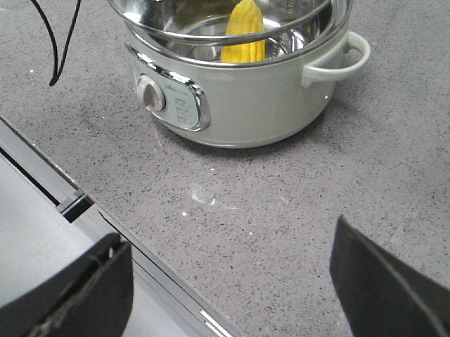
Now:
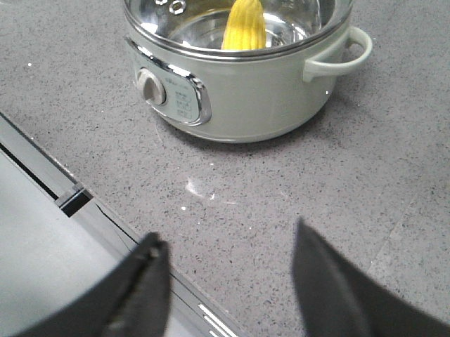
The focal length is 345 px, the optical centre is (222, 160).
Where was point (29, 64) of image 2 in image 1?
[31, 71]
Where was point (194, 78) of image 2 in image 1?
[193, 85]
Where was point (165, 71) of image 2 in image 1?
[165, 78]
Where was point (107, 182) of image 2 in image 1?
[108, 188]
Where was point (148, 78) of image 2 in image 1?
[148, 85]
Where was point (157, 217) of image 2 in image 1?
[158, 222]
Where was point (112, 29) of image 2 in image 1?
[113, 36]
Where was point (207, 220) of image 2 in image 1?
[208, 225]
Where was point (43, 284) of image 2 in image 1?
hidden
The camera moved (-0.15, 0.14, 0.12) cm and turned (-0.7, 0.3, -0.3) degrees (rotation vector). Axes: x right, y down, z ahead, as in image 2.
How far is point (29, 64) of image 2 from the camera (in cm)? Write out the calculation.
Same point in image 1: (31, 71)
Lens distortion: small
Without the rotation = (31, 71) rotated by (0.7, -0.3, 0.3) degrees = (28, 65)
Parallax in x = 28 - 29 = -1 px, too small to triangulate
Depth ≈ 50.8 cm
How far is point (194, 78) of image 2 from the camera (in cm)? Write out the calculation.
Same point in image 1: (193, 85)
Lens distortion: small
Without the rotation = (193, 85) rotated by (0.7, -0.3, 0.3) degrees = (192, 80)
Parallax in x = 192 - 194 = -2 px, too small to triangulate
Depth ≈ 31.4 cm
